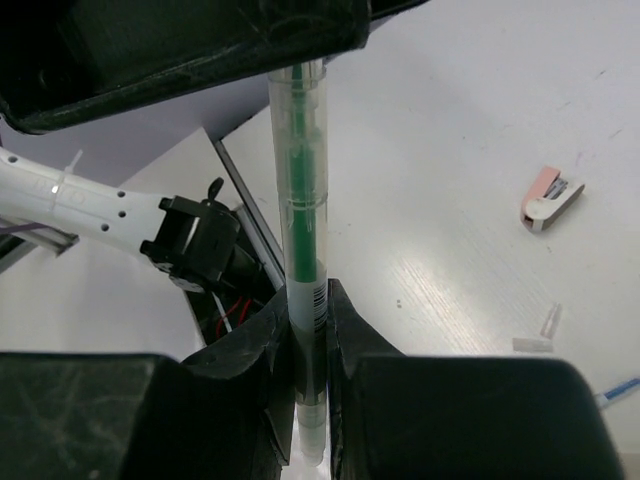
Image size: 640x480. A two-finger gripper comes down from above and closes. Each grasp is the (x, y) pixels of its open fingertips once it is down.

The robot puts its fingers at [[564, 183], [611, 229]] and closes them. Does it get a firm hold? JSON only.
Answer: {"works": false, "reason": "finger_hits_object"}

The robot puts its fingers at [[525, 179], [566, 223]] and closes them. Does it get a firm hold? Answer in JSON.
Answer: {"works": true}

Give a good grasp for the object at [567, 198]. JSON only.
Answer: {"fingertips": [[519, 187], [572, 219]]}

